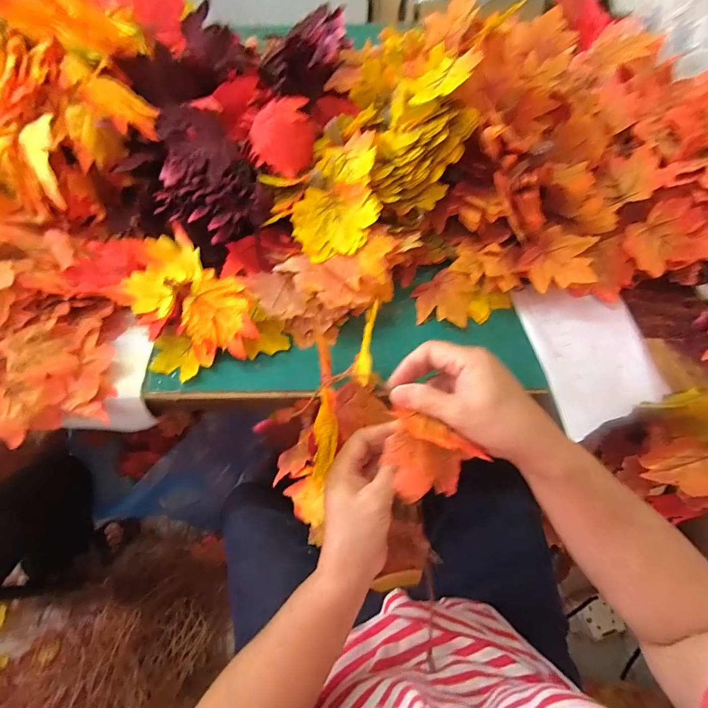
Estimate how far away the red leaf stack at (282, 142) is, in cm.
45.5
